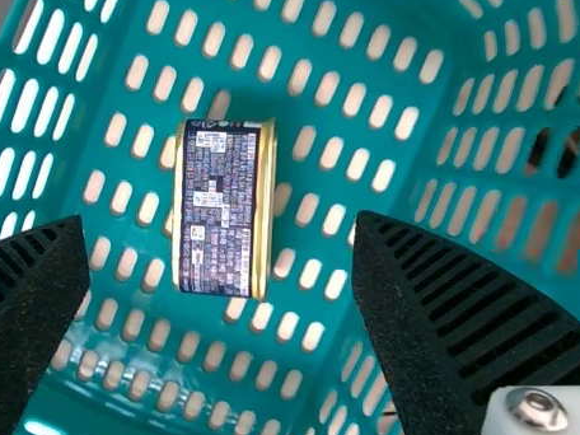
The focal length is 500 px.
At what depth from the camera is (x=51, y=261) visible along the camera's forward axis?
110mm

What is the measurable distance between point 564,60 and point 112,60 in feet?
0.76

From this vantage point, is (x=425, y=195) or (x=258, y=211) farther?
(x=425, y=195)

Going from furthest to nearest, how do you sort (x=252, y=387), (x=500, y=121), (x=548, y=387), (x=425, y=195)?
(x=252, y=387), (x=425, y=195), (x=500, y=121), (x=548, y=387)

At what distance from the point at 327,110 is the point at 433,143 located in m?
0.07

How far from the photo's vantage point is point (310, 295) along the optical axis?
1.051 feet

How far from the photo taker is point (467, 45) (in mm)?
296

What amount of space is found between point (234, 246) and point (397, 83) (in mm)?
144

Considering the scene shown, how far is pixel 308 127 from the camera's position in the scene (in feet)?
1.01

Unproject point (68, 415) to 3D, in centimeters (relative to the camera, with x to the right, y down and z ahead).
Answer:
(-14.0, 12.5, 30.2)

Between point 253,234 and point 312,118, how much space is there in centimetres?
9.2

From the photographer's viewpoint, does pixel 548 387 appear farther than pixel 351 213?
No

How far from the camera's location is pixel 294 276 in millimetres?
318

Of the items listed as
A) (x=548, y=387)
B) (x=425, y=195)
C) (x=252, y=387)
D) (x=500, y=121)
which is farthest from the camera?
(x=252, y=387)

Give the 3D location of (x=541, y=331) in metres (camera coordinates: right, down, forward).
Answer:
(0.043, 0.020, 0.088)

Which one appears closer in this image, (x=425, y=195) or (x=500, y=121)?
(x=500, y=121)

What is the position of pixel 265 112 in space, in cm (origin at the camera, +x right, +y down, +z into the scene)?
(-1.5, -6.4, 30.4)

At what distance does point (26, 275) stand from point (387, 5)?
0.877 feet

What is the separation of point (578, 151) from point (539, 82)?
2.08 inches

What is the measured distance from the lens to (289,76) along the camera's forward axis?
0.30 meters

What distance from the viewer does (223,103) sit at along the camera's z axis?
0.30 m

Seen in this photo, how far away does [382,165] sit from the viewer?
31.4 centimetres

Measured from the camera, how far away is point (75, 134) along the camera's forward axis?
0.28 m
